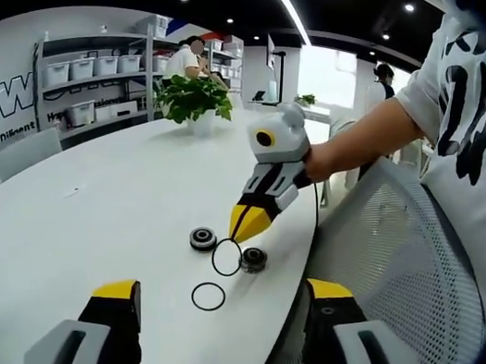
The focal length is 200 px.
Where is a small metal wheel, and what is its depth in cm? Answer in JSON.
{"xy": [203, 240], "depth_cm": 29.9}
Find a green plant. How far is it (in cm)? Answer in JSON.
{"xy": [189, 98], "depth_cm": 80.5}
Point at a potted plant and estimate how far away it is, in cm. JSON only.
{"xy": [304, 100], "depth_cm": 355.6}
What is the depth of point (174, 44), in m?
2.312
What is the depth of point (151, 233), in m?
0.330
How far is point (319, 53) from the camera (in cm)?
387.8
